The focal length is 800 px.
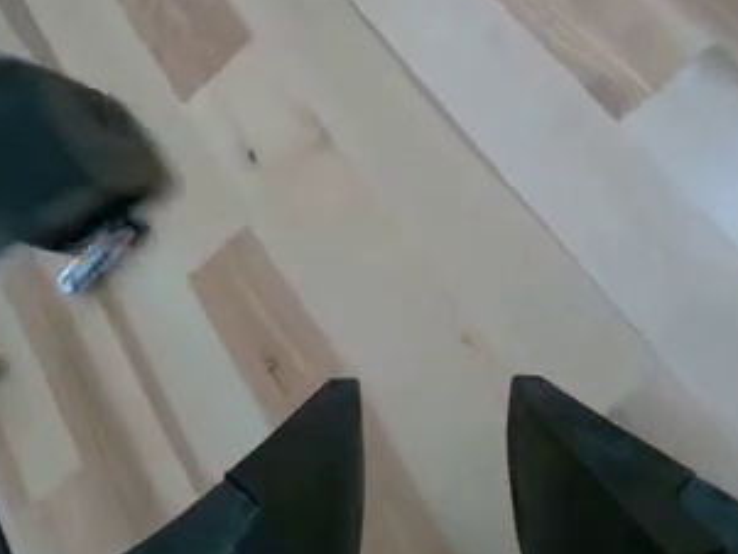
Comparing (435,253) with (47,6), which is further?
(47,6)

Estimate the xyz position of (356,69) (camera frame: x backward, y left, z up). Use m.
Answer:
(-0.340, 0.005, 0.089)

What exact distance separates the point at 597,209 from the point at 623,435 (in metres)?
0.214

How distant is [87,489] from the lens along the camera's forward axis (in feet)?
1.144

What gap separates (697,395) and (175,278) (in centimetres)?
21.9

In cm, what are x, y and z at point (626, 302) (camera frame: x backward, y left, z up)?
(-27.7, -8.9, -0.9)

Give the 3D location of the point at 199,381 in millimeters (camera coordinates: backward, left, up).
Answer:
(-338, 72, -45)

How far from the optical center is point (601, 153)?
0.957 ft

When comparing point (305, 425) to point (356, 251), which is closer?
point (305, 425)

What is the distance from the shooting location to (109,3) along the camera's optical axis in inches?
16.06

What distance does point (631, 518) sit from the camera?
66mm

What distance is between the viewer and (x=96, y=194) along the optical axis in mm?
115

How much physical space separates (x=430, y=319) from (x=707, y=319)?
0.318 feet

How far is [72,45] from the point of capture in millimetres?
412

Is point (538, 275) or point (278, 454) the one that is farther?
point (538, 275)

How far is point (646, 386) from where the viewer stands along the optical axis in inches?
10.58

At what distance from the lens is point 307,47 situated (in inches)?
13.91

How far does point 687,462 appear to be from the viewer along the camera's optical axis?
0.259 m

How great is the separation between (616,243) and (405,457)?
109 millimetres

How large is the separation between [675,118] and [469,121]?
7.6 cm

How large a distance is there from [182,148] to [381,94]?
10.0 centimetres

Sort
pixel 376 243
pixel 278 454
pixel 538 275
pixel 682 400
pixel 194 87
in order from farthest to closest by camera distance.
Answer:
pixel 194 87 → pixel 376 243 → pixel 538 275 → pixel 682 400 → pixel 278 454

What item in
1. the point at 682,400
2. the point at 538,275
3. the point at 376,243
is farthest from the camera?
the point at 376,243
